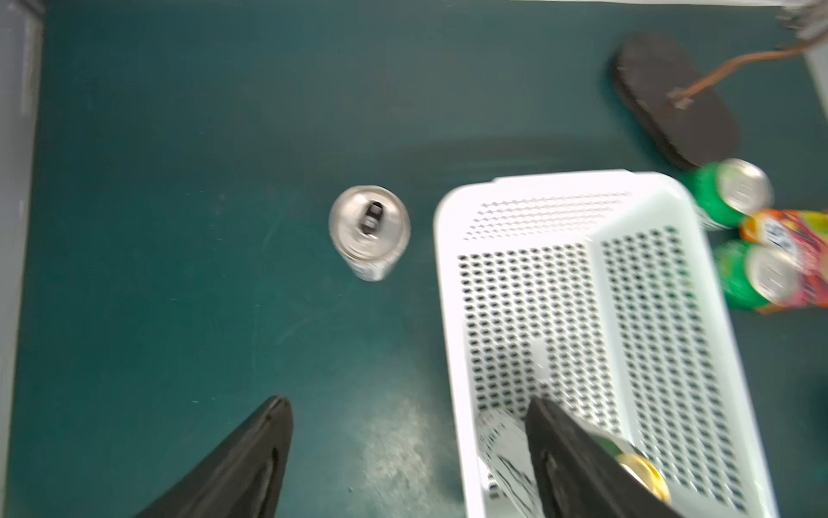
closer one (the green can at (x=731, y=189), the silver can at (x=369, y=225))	The silver can.
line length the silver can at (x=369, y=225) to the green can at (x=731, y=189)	33.8 centimetres.
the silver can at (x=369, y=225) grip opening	5.9 centimetres.
